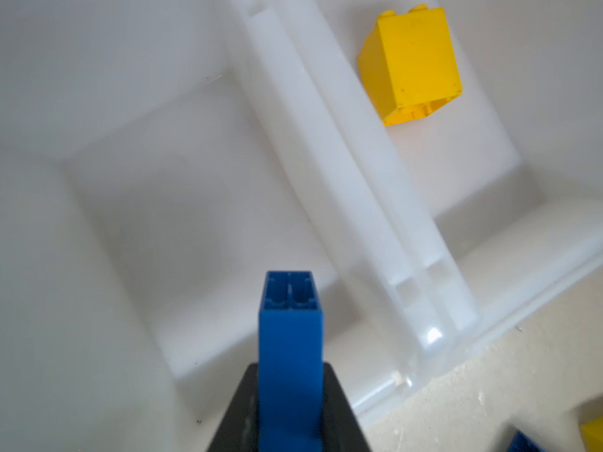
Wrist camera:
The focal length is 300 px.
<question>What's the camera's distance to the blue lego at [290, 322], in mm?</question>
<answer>Roughly 72 mm</answer>
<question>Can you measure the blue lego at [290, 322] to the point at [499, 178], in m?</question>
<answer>Roughly 0.151 m</answer>
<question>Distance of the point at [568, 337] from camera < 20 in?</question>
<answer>Yep</answer>
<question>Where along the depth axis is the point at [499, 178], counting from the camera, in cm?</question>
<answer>Roughly 16.6 cm</answer>
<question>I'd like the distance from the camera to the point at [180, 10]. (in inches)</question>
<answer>Roughly 4.0 in</answer>
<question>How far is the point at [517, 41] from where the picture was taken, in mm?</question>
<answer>Roughly 149 mm</answer>
